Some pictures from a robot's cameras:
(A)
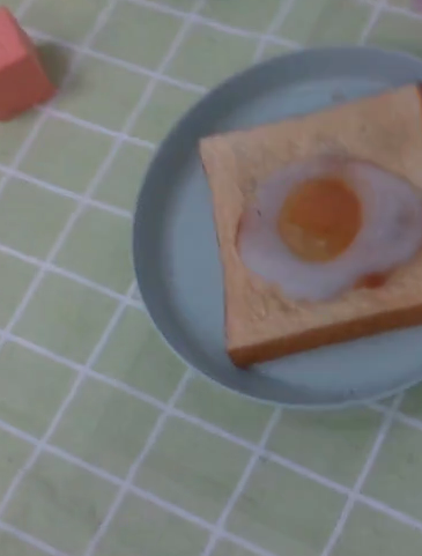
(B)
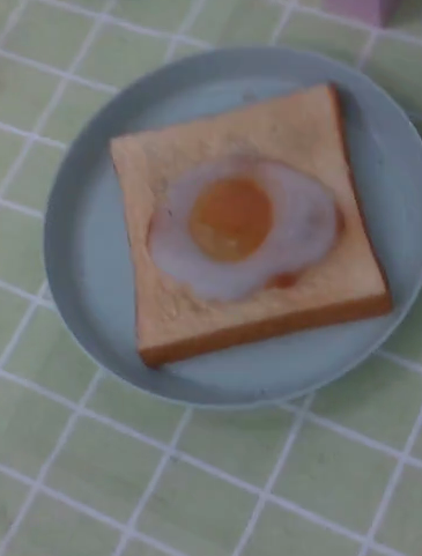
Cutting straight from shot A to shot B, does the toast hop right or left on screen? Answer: left
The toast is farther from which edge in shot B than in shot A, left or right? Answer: right
